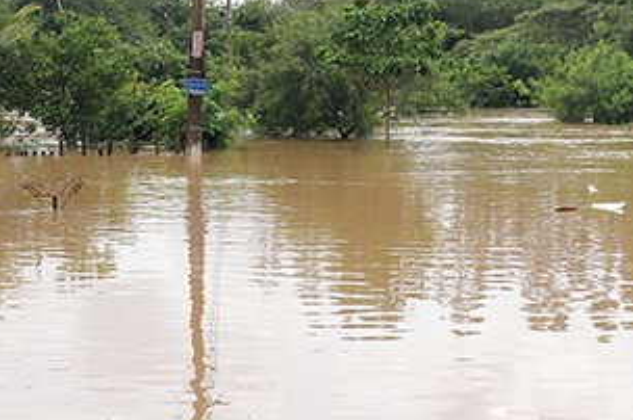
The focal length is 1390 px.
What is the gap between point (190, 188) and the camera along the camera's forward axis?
22.6m

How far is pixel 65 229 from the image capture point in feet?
53.9

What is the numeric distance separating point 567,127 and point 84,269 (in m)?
38.3

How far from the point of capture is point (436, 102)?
4910cm

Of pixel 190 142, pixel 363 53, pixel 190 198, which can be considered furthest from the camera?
pixel 363 53

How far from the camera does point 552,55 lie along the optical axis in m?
64.0

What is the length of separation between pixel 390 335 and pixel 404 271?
3323 millimetres

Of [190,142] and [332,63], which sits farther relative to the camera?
[332,63]

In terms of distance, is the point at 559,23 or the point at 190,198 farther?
the point at 559,23

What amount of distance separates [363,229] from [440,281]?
167 inches

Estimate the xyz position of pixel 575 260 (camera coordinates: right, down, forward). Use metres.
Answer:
(2.59, 0.51, 13.73)

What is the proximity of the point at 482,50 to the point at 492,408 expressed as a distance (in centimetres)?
6105

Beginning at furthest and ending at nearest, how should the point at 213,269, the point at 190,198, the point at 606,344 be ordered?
the point at 190,198, the point at 213,269, the point at 606,344

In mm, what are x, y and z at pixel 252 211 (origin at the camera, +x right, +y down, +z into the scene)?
(-853, 12, 18860)

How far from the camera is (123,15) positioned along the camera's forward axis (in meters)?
59.0

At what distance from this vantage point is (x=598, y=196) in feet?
70.2

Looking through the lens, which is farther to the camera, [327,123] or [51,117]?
[327,123]

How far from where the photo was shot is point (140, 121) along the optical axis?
33.2 metres

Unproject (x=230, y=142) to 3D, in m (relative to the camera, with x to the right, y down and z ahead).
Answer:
(-2.13, -1.68, 34.58)

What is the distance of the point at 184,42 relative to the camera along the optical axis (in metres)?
56.5

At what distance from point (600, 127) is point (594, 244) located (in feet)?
117

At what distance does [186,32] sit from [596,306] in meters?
48.7

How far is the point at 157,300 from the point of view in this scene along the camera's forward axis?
11.4 m
